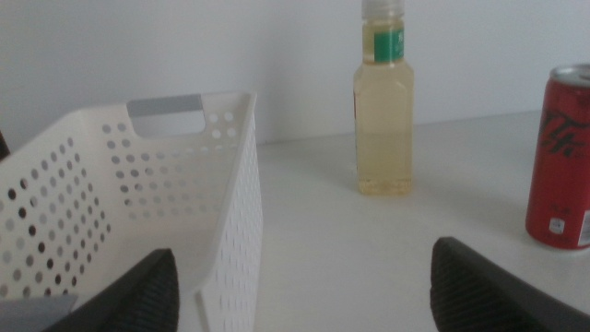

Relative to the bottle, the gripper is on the left.
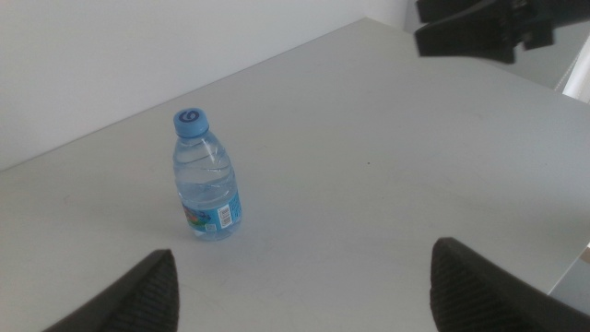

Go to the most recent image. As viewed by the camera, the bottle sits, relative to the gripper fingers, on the left.
